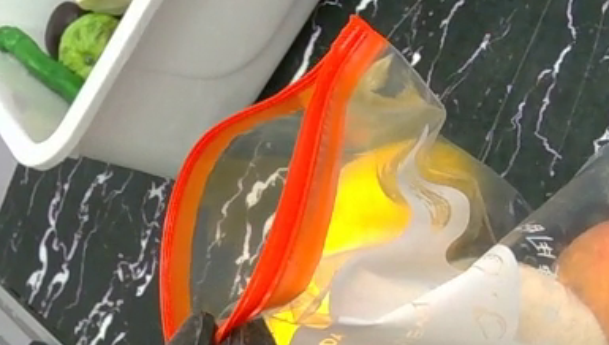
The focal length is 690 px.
Query: Camera-wise, the surface at (426, 217) or the surface at (29, 15), which is closer?
Result: I'd say the surface at (426, 217).
Query: Camera-wise, the surface at (581, 86) or the surface at (41, 67), which is closer?
Result: I'd say the surface at (581, 86).
Query: Camera-wise, the surface at (100, 117) or the surface at (359, 140), which is closer?
Result: I'd say the surface at (359, 140).
Query: Distance of the surface at (483, 16) from the lens (centimeters)?
Result: 43.2 cm, roughly.
Query: Could you tell me how far apart the surface at (483, 16) and the surface at (359, 140) really are (centimeters)?
Result: Straight line: 28.9 cm.
Query: Report the point-to-point distance between the surface at (29, 15) and the surface at (100, 117). Measure in centimeters.
Result: Just about 27.7 cm.
